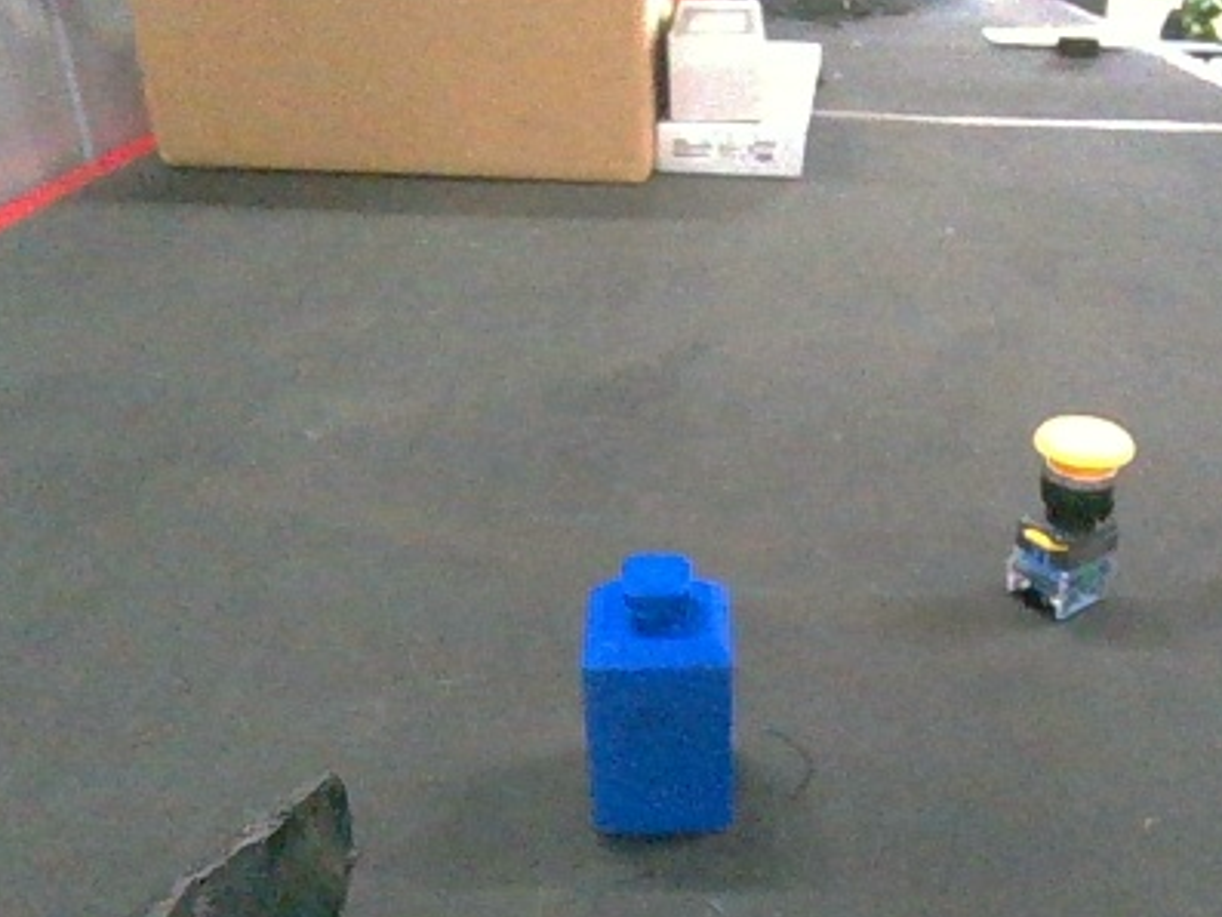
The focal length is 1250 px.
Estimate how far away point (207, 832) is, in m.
0.418
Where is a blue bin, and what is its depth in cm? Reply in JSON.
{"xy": [657, 660], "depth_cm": 38.1}
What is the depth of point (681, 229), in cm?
103.9
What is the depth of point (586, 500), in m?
0.623
